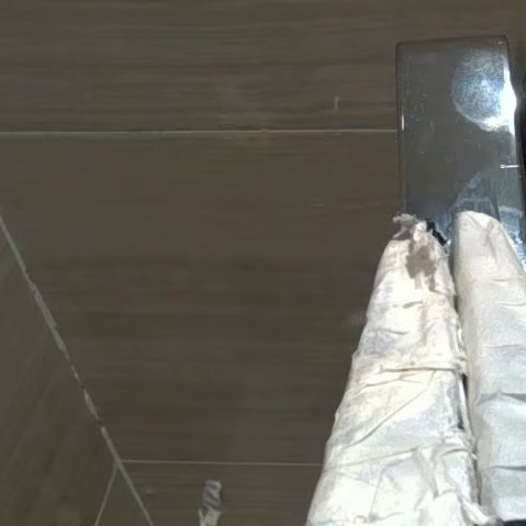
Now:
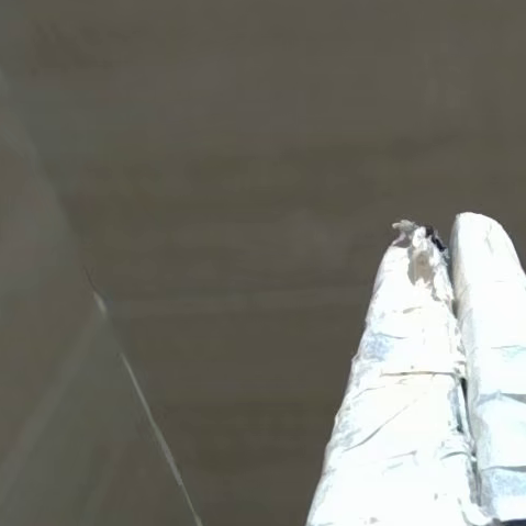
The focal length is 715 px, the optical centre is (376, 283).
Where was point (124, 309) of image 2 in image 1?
out of view
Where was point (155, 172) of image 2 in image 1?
out of view
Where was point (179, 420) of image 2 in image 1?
[4, 166]
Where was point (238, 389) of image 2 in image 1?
[75, 125]
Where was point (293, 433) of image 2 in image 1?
[153, 191]
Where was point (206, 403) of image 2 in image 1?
[36, 144]
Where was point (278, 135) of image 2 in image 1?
out of view
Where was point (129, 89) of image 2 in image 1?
out of view
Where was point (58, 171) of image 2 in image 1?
out of view
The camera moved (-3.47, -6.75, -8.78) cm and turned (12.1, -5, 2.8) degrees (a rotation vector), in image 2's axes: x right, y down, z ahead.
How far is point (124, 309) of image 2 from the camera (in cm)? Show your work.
In image 1: out of view, so can't triangulate
Depth by eye ≈ 44.8 cm
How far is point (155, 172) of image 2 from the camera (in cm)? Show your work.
In image 1: out of view, so can't triangulate
Depth by eye ≈ 38.8 cm
